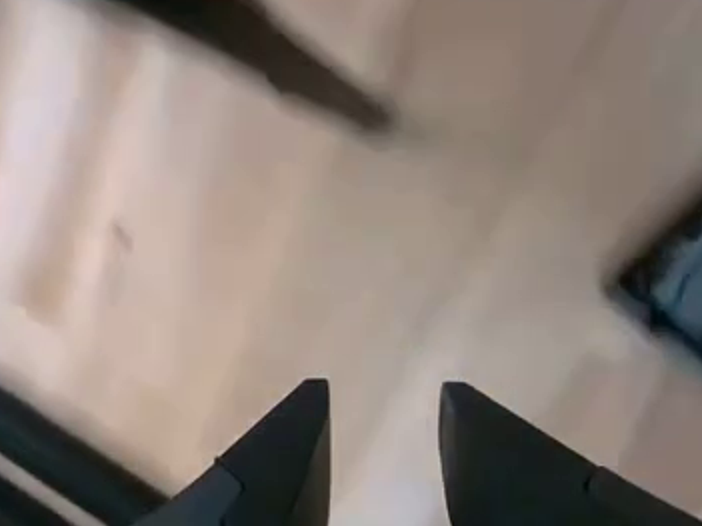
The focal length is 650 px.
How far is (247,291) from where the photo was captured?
0.276 m

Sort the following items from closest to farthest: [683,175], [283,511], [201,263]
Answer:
[283,511] → [683,175] → [201,263]

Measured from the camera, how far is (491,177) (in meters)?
0.238

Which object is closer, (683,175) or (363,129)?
(683,175)

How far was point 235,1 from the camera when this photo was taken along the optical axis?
9.81 inches

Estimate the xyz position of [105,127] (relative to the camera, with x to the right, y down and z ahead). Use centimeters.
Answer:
(-10.5, -5.8, 27.7)

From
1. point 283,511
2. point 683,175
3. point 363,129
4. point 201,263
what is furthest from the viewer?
point 201,263

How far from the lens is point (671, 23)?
8.37 inches

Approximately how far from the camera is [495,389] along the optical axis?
0.837ft

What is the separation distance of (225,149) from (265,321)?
73mm

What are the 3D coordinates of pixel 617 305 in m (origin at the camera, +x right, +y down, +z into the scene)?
(0.096, 0.015, 0.235)

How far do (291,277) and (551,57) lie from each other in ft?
0.417

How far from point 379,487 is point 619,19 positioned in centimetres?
20.2

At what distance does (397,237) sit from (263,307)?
66 mm

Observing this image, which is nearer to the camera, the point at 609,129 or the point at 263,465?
the point at 263,465

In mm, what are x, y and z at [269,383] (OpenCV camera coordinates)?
(-36, 53, 283)

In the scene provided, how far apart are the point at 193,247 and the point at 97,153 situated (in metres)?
0.059

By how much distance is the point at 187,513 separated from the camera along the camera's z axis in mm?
61

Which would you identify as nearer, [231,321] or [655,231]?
[655,231]

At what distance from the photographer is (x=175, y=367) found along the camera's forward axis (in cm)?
29.5

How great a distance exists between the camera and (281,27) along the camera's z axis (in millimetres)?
247

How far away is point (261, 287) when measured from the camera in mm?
274

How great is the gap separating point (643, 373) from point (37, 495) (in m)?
0.293
